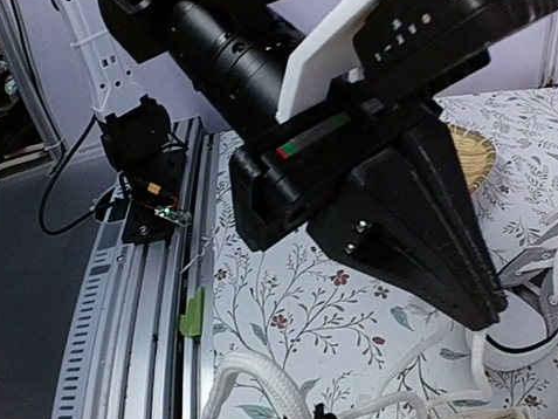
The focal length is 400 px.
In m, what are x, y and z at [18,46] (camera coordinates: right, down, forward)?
(-0.467, -0.292, 0.568)

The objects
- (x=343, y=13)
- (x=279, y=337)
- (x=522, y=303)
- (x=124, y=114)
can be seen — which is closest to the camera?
(x=343, y=13)

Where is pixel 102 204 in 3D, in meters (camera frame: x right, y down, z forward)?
(-0.269, -0.010, 0.567)

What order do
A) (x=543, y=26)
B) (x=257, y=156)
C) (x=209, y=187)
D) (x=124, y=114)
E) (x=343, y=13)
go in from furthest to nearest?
(x=543, y=26)
(x=209, y=187)
(x=124, y=114)
(x=257, y=156)
(x=343, y=13)

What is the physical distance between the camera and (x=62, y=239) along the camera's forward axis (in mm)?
523

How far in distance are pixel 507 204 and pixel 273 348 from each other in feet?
1.066

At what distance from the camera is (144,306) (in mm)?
410

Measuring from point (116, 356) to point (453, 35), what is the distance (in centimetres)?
40.0

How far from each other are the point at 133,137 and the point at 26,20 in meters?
0.380

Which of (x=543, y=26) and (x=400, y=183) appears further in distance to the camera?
(x=543, y=26)

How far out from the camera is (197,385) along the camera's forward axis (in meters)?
0.345

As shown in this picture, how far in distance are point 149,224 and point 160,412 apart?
25.1 centimetres

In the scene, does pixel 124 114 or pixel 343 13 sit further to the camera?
pixel 124 114

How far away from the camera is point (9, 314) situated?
0.430 m

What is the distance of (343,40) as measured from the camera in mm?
106

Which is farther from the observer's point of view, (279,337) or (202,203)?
(202,203)

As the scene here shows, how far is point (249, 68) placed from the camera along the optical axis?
0.530 ft

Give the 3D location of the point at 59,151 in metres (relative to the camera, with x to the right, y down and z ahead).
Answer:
(-0.437, -0.117, 0.706)

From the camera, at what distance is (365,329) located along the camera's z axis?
0.347 m

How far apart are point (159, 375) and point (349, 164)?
30.9cm

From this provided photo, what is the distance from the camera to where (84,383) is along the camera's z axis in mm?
344

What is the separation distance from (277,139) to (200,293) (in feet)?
1.077

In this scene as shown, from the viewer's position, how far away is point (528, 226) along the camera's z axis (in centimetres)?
40.0
